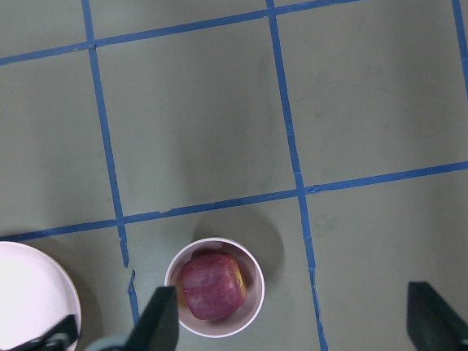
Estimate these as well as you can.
Question: In which lateral direction, left or right, does the dark red apple sit relative to the gripper?
Answer: left

Question: Determine the axial distance between the fingertips and the small deep pink bowl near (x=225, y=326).
Answer: 11.0 inches

Question: how far do the fingers have to go forward to get to the dark red apple
Answer: 10.4 inches

Question: Tell me the sideways distance I'd have to cover to line up with the small deep pink bowl.
Answer: 2.3 inches to the left

